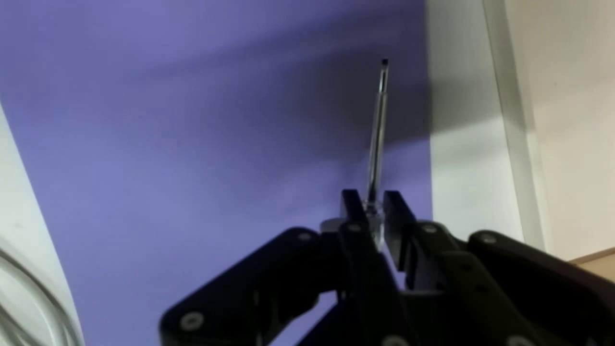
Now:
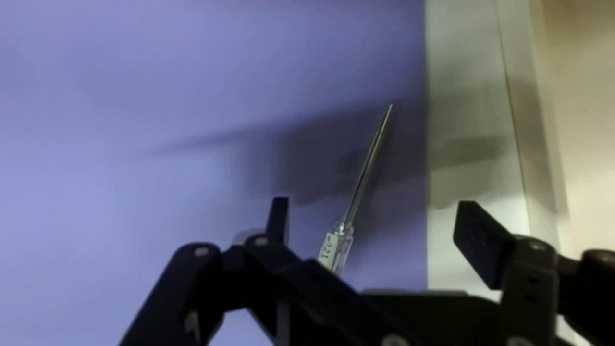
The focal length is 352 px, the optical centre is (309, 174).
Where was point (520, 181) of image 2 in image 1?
[499, 105]
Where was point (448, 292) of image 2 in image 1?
on the gripper
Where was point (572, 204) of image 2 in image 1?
[540, 121]
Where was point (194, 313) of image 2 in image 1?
on the gripper
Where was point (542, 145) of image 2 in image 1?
[516, 75]
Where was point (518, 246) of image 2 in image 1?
on the gripper
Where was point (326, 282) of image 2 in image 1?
on the gripper
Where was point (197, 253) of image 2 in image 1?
on the gripper
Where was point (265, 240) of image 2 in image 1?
on the gripper
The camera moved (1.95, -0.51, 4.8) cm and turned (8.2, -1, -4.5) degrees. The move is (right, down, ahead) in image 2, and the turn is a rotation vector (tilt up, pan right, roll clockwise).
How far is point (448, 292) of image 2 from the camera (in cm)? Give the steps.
In image 1: it moves with the camera, so can't triangulate
Depth: about 10.0 cm
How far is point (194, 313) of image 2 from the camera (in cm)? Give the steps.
In image 1: it moves with the camera, so can't triangulate
Depth: about 8.7 cm
